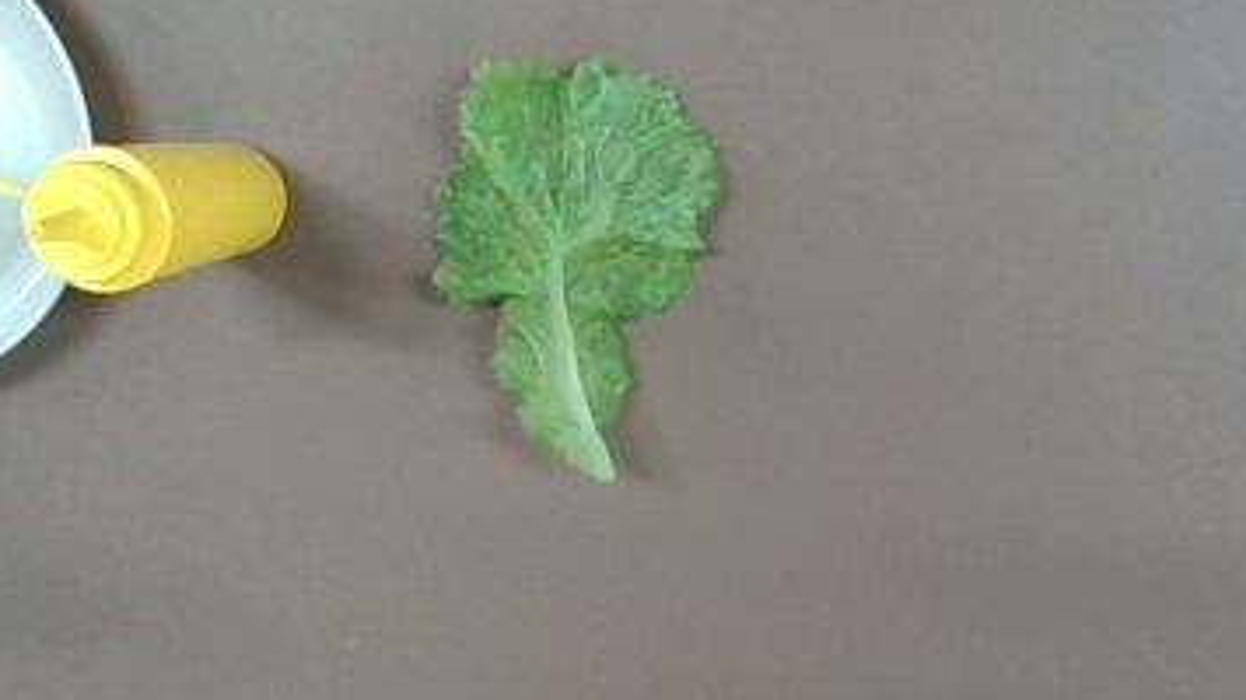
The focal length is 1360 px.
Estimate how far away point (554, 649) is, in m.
0.616
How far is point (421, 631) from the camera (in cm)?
61.5
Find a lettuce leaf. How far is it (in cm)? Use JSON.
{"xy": [579, 187], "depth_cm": 56.1}
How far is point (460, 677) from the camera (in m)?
0.619
